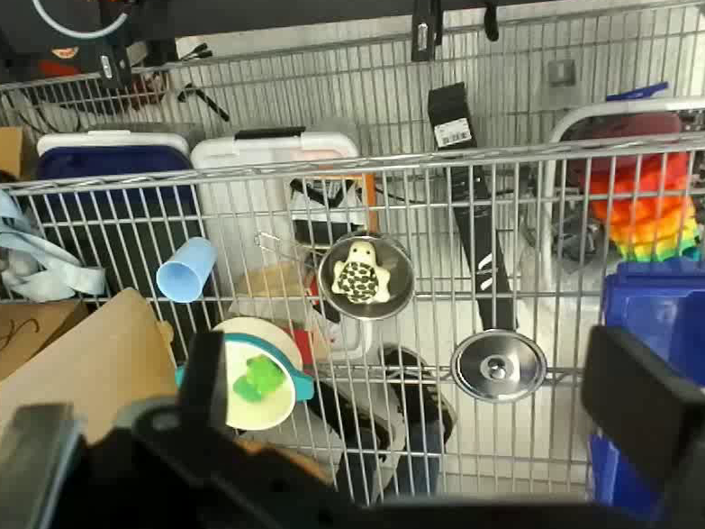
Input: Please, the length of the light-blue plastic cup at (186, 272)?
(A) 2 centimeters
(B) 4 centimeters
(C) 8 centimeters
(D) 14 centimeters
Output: C
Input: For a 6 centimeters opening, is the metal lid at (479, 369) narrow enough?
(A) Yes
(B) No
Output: B
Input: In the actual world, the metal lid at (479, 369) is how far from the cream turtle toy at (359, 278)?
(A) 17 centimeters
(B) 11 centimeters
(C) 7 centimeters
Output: A
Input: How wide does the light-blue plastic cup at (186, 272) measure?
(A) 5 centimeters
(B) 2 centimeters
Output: A
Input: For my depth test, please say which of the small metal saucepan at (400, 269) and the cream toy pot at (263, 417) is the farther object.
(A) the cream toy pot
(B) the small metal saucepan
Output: A
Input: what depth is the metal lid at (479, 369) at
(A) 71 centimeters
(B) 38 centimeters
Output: A
